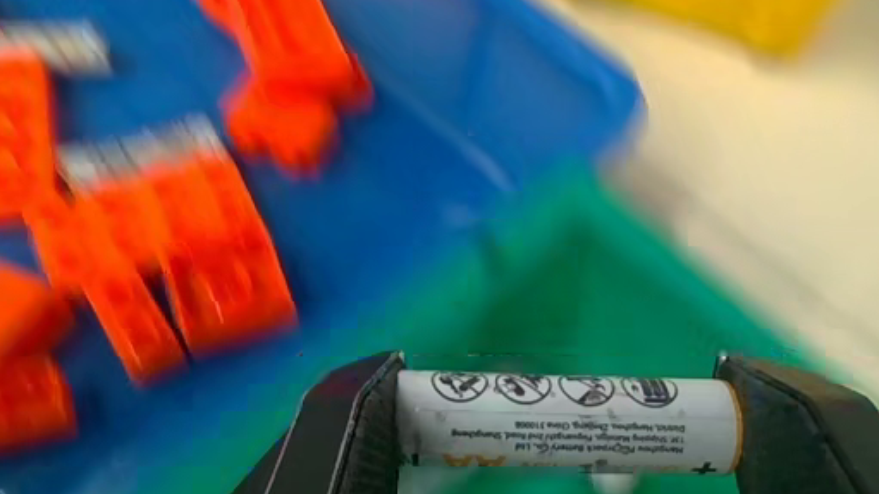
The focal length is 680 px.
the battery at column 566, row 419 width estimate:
1.2 cm
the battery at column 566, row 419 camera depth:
9.0 cm
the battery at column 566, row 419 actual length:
4.6 cm
